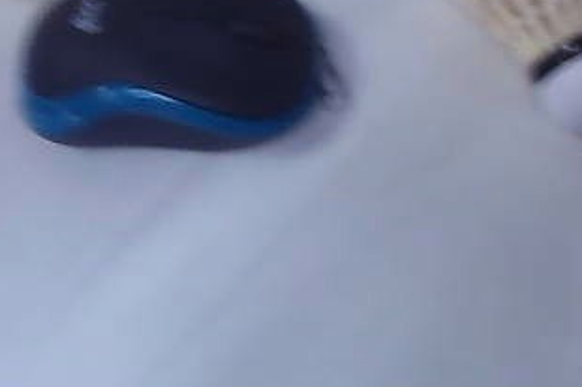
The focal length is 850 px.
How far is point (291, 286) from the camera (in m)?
0.249
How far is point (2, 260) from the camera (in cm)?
27.0
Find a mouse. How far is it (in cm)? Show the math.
Position in the image: (198, 61)
Edge pixels: (25, 61), (323, 61)
Apparent span = 323 - 25 = 298 px
Real span: about 9.2 cm
Depth = focal length * real span / apparent span = 850 * 9.2 / 298 = 26.2 cm
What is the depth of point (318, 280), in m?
0.249
